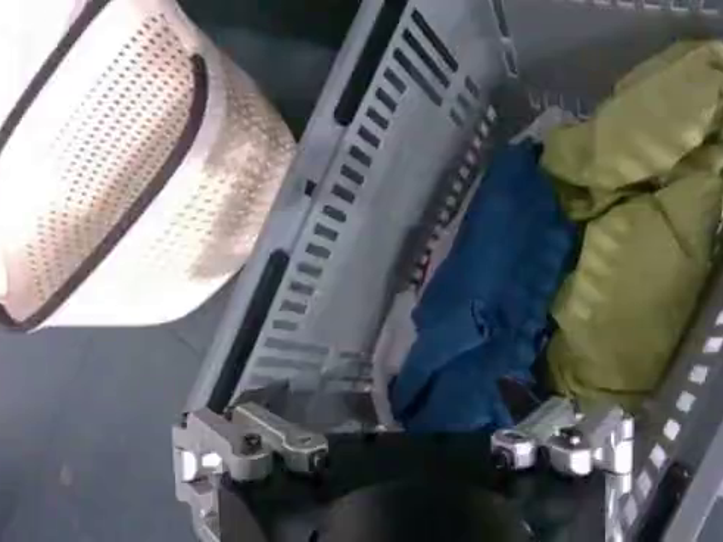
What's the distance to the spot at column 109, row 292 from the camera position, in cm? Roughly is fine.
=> 46 cm
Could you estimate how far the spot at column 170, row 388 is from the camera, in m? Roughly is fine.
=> 0.65 m
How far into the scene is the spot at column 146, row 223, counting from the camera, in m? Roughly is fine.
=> 0.42 m
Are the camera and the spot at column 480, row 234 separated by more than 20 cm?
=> yes
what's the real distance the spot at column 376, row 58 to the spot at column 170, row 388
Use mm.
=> 510 mm
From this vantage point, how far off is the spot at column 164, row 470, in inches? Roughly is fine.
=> 25 in
